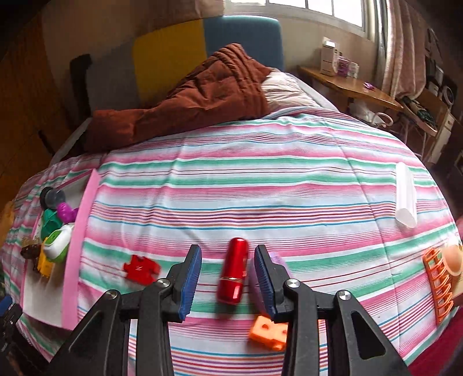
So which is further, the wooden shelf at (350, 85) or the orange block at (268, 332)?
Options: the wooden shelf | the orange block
the wooden shelf
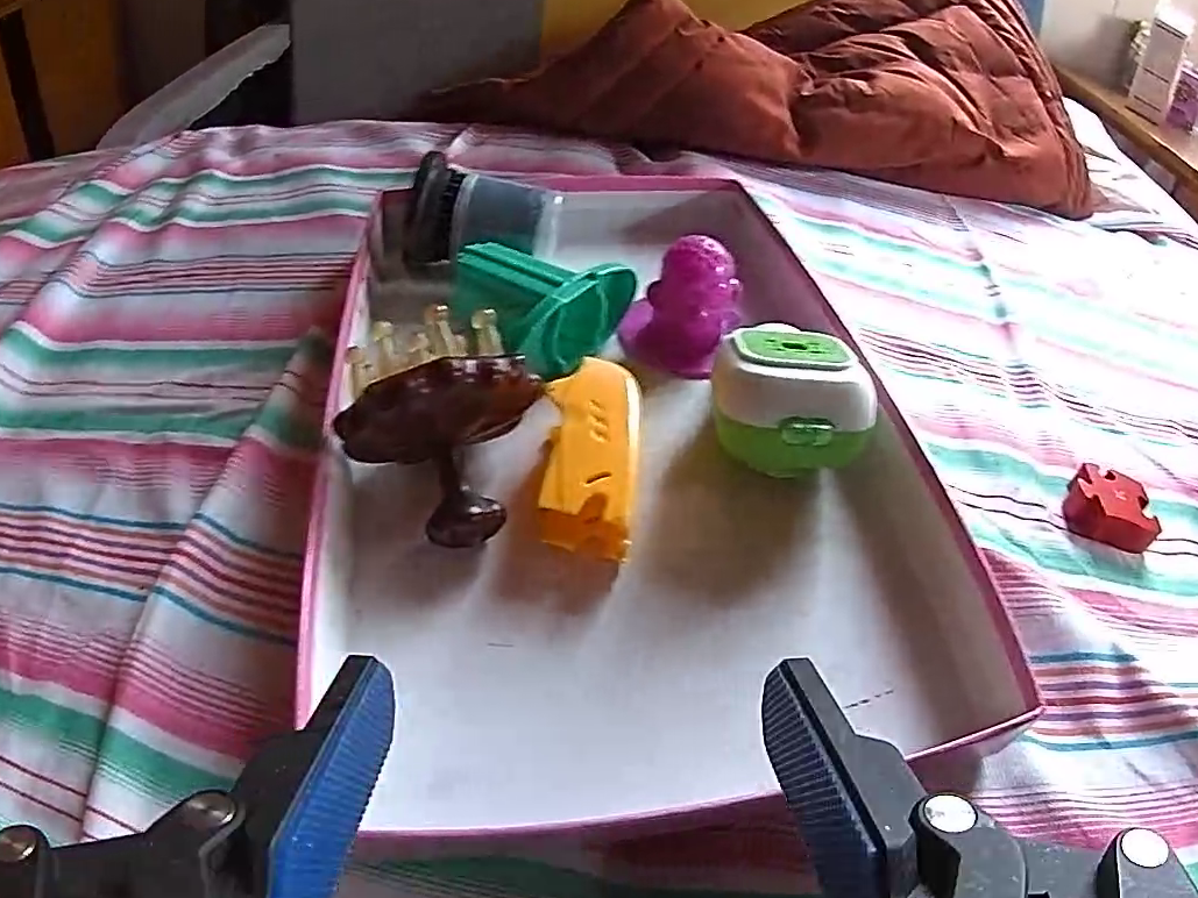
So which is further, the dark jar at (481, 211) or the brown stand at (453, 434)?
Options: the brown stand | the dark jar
the dark jar
